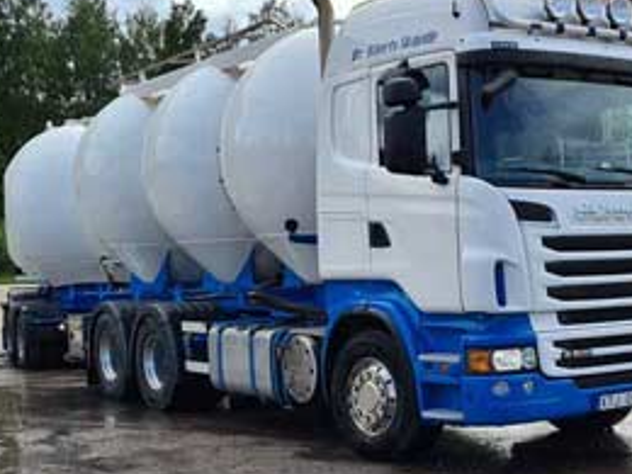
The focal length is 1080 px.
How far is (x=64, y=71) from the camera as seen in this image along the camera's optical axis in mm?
76274

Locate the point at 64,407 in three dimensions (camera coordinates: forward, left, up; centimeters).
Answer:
(1212, 272, -187)

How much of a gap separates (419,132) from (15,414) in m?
6.22

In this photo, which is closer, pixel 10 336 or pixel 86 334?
pixel 86 334

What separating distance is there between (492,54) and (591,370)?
7.40 ft

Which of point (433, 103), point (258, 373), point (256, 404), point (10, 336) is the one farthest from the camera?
point (10, 336)

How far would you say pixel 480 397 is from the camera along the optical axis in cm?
703

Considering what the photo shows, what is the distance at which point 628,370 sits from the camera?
296 inches

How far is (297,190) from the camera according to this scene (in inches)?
360

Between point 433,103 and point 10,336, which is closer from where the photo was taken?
point 433,103

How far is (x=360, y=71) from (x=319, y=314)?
7.12 feet

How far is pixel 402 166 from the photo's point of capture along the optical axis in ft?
24.9

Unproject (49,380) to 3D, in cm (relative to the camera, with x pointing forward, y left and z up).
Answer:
(1481, 350, -192)

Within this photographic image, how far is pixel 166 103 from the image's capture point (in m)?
11.2

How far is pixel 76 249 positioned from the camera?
1468 centimetres

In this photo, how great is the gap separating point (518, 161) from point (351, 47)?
1843mm

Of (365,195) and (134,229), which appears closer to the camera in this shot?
(365,195)

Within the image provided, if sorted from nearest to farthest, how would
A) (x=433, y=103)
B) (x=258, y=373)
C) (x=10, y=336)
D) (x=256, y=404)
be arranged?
(x=433, y=103) < (x=258, y=373) < (x=256, y=404) < (x=10, y=336)

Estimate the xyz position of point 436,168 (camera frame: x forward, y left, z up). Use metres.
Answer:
(7.33, -0.81, 0.46)

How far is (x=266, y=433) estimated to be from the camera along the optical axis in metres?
9.81

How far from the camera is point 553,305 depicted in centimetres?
714

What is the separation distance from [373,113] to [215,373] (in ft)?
11.5

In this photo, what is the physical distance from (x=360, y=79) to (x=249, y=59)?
2496 millimetres
